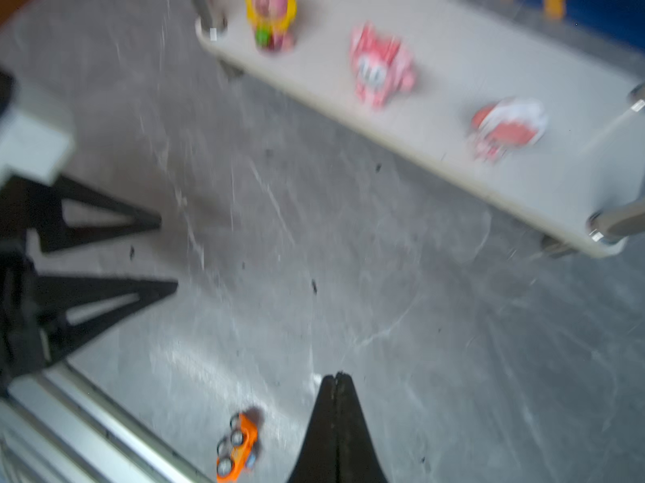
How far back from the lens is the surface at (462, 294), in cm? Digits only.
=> 29.8
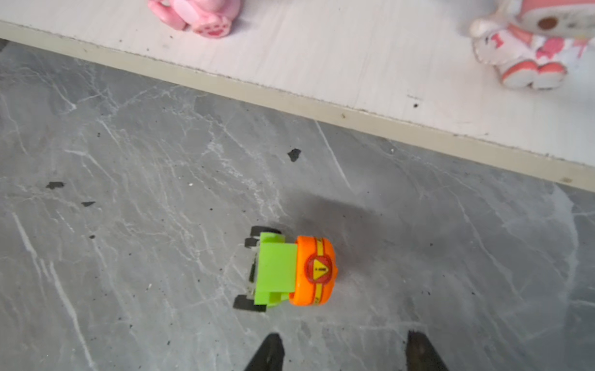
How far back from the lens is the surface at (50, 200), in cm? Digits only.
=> 21.2
